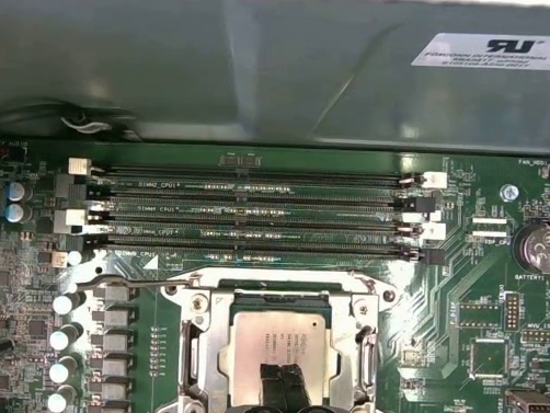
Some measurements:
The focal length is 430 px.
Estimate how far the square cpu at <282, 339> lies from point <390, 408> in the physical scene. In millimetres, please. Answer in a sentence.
distance from point <390, 408> to the square cpu at <282, 339> is roughly 58mm
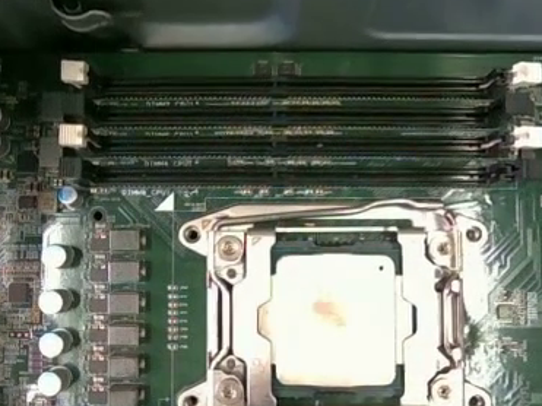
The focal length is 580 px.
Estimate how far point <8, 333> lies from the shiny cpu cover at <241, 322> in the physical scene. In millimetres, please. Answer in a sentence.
distance from the shiny cpu cover at <241, 322> to point <8, 333> is roughly 79mm
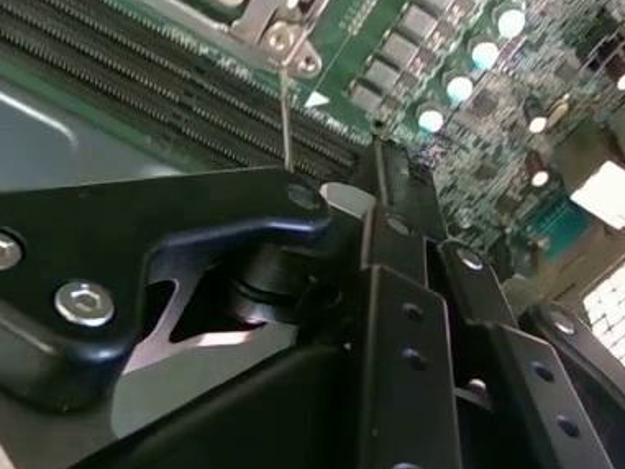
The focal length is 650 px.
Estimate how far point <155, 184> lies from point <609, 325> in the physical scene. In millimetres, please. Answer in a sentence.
distance from point <609, 325> to point <155, 184> is roughly 161mm
